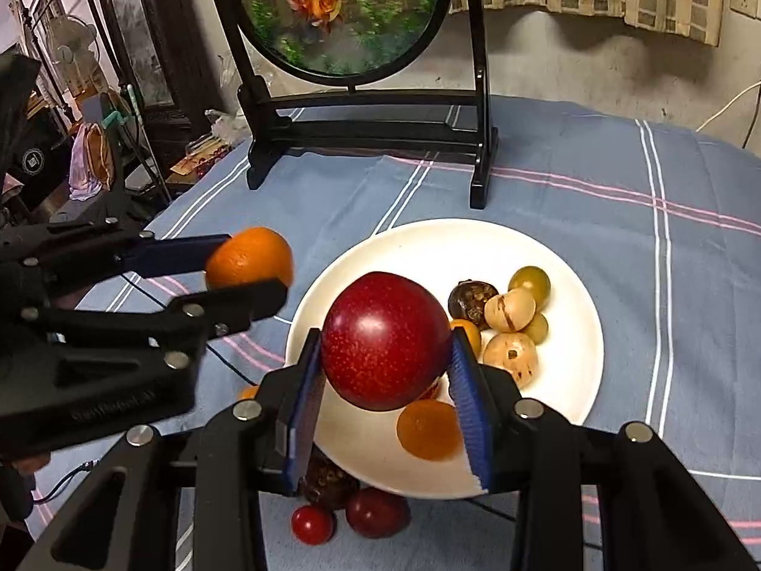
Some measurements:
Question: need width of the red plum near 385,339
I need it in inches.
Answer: 1.5 in, roughly.

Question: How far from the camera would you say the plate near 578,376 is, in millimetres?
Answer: Close to 246 mm.

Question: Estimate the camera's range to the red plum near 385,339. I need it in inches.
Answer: Somewhere near 3.9 in.

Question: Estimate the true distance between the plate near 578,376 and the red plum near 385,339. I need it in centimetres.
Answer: About 21.8 cm apart.

